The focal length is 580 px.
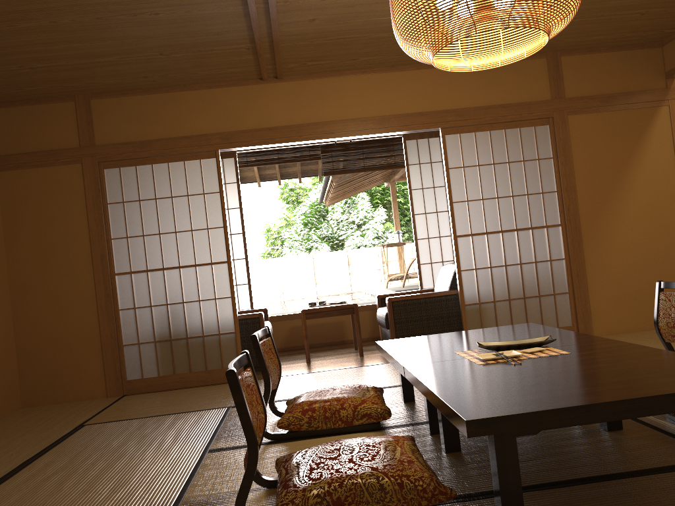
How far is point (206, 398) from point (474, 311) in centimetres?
445

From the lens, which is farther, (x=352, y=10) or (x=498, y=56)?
(x=352, y=10)

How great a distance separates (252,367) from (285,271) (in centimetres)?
1039

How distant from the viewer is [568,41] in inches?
192

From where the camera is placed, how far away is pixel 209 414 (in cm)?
372

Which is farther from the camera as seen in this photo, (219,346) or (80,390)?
(219,346)

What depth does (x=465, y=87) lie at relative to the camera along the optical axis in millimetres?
5021

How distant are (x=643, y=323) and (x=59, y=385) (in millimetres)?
4960

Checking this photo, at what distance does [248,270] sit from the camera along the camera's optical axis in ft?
21.5

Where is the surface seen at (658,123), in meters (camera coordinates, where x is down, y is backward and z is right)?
(-1.24, -5.12, 2.82)

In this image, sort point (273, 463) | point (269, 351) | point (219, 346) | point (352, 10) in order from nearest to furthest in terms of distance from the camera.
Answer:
point (273, 463) → point (269, 351) → point (352, 10) → point (219, 346)

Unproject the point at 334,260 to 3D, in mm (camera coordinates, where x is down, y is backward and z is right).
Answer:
(-89, -12719, -65)

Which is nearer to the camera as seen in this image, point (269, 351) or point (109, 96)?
point (269, 351)

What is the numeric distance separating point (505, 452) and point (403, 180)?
9.82 m

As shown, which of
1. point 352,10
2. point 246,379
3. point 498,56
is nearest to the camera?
point 246,379

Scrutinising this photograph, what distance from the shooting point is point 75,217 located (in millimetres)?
4798

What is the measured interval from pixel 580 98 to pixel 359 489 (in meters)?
4.38

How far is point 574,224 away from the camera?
505 cm

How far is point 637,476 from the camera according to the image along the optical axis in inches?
78.8

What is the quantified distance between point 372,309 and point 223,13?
12.4ft

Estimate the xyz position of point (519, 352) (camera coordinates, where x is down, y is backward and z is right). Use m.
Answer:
(0.39, -2.55, 0.79)

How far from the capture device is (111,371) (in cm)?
478

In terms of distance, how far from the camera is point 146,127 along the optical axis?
4.85m
